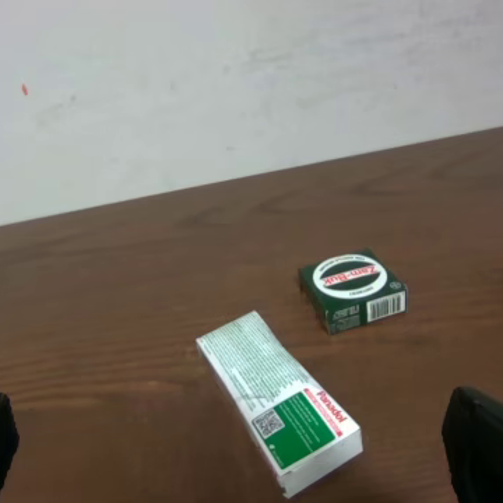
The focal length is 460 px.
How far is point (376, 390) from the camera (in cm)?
28.9
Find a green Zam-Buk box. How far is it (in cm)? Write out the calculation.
Pixel: (356, 292)
Endpoints: (312, 302), (394, 276)
Size in pixels = √((394 - 312)² + (302 - 276)²) = 86 px
True size ≈ 6.5 cm
Depth = focal length × true size / size in pixels = 460 × 6.5 / 86 = 34.8 cm
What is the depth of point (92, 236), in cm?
55.2
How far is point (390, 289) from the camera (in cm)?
33.2
